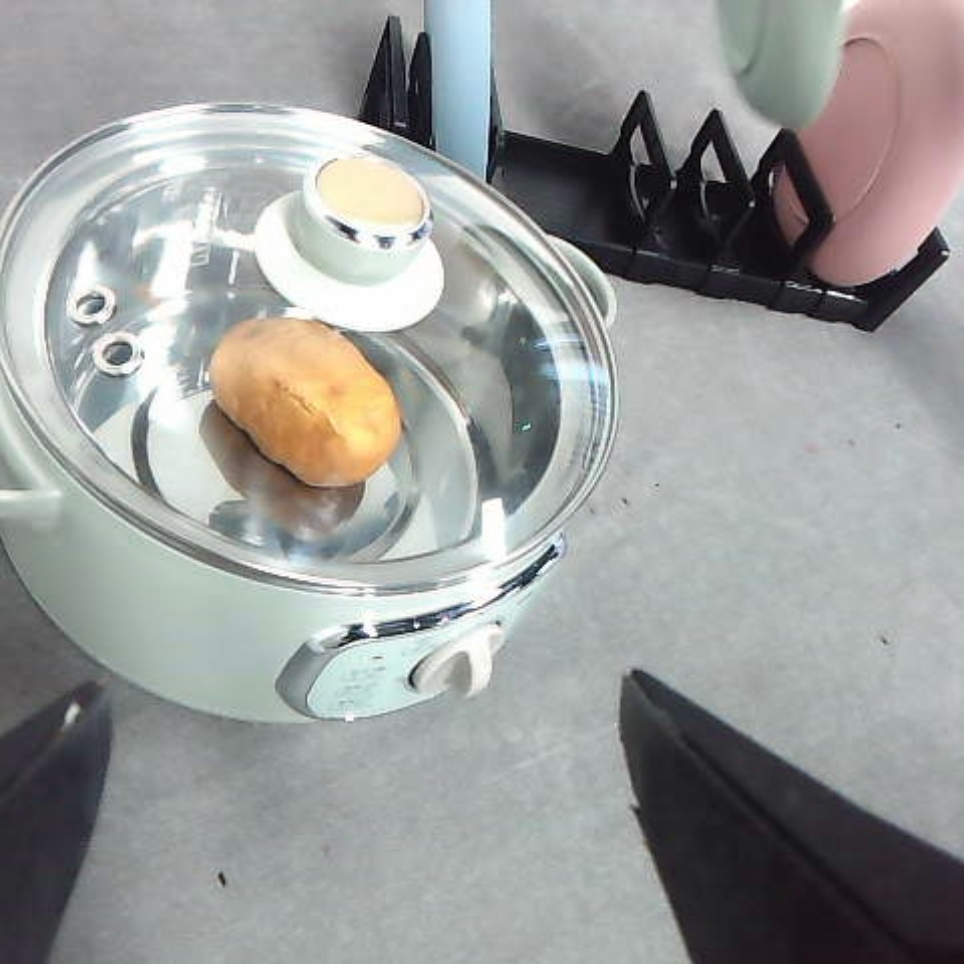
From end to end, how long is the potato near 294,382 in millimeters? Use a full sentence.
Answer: Judging from the image, the potato near 294,382 is about 90 mm long.
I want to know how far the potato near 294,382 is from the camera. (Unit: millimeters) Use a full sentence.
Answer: The potato near 294,382 appears at a camera distance of 382 mm.
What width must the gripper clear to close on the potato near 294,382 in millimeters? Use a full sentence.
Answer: The potato near 294,382 has a width of 61 mm.
